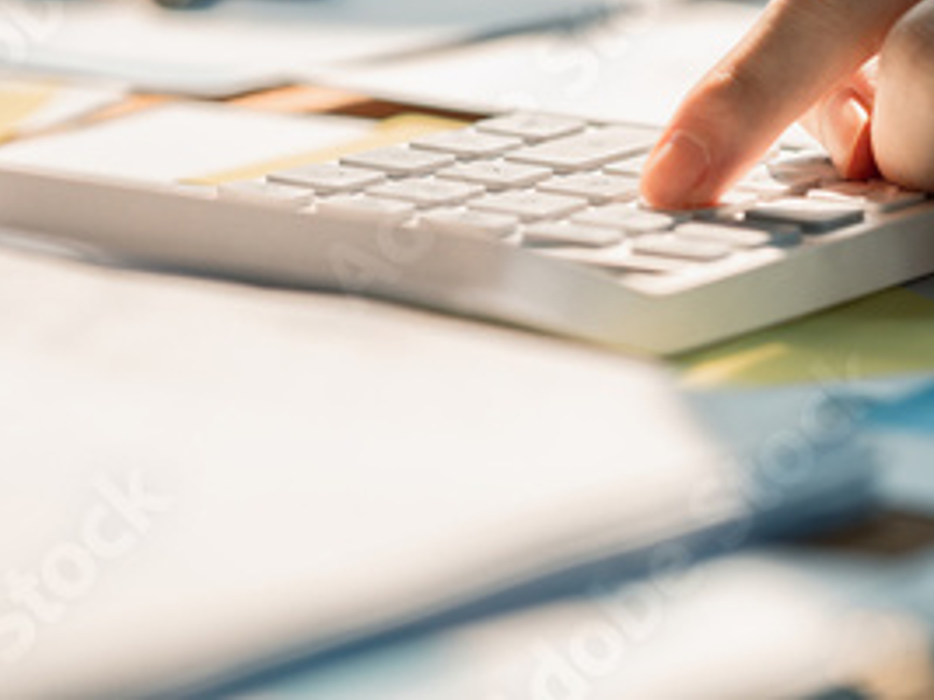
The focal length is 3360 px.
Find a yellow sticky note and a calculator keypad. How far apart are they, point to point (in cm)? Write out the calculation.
Yellow sticky note: pixel (862, 344), depth ≈ 48.4 cm
Calculator keypad: pixel (571, 197), depth ≈ 51.3 cm
Offset across the image ≈ 4.7 cm
Depth offset = 51.3 - 48.4 = 2.9 cm
Total distance = √(offset across the image² + depth offset²) = √(4.7² + 2.9²) = 5.5 cm
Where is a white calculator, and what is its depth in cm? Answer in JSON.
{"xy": [508, 229], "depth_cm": 49.9}
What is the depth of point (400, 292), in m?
0.498
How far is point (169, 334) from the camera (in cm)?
48.6
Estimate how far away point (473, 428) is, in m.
0.453
